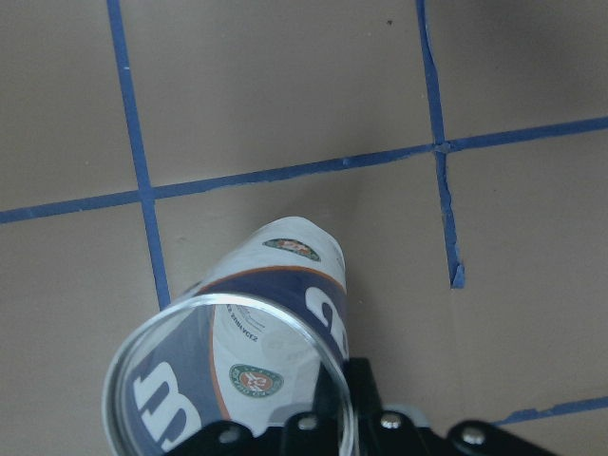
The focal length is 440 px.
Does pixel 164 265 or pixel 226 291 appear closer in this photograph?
pixel 226 291

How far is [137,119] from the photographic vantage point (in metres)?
0.36

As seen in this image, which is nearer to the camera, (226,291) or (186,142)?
(226,291)

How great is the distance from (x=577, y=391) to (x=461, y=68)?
29.4 cm

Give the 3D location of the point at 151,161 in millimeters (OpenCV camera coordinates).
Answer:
(-129, -54, 361)

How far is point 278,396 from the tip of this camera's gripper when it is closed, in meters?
0.06

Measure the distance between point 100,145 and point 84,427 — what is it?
24.0 cm

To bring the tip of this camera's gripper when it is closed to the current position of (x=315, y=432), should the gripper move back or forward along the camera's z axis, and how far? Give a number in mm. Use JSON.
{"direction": "back", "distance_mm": 51}

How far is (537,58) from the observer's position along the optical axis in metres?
0.36

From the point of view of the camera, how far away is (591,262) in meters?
0.37

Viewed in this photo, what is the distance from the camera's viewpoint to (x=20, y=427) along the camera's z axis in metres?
0.38

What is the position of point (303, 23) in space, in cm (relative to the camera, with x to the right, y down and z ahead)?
(-0.4, -16.5, 35.4)

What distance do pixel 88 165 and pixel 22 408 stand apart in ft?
0.71

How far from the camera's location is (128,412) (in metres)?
0.16

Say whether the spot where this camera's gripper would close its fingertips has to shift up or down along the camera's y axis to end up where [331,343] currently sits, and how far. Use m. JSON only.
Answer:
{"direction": "up", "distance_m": 0.020}

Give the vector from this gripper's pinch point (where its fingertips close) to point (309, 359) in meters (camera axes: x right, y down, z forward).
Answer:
(-0.011, 0.013, 0.077)

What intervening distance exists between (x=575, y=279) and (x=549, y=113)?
14.2 centimetres

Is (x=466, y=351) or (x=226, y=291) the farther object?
(x=466, y=351)

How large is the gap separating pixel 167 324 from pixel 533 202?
314 mm

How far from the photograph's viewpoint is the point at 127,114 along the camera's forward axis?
35.7 cm

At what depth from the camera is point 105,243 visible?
0.36 metres

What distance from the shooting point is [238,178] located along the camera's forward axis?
363mm

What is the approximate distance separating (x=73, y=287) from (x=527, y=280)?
38.2 cm

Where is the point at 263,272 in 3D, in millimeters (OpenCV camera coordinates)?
(-17, 17, 170)

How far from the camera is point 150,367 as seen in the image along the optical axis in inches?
7.00
